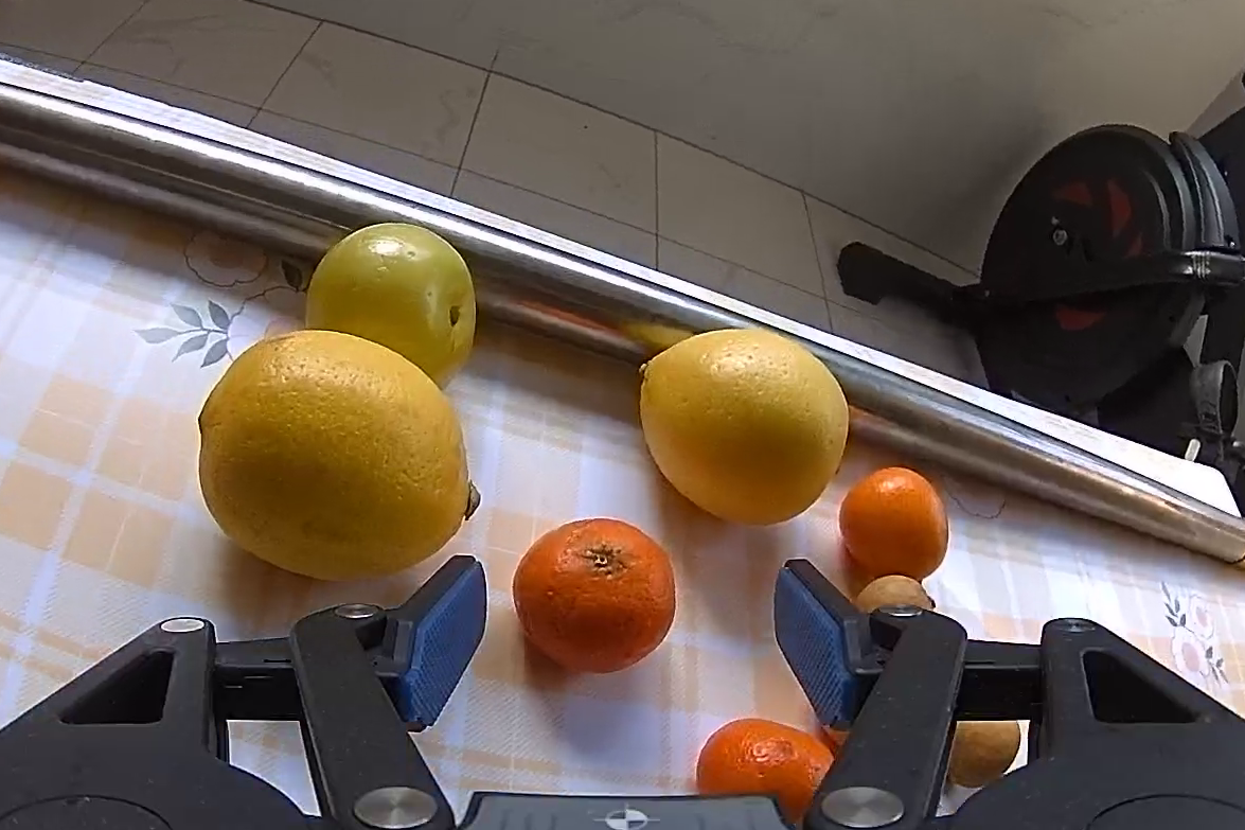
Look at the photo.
The width of the orange at pixel [592, 586] is 39 mm.
From the image, the width of the lemon at pixel [746, 419] is estimated at 59 mm.
Comparing the lemon at pixel [746, 419] with the orange at pixel [592, 586], the nearer to the camera is the orange.
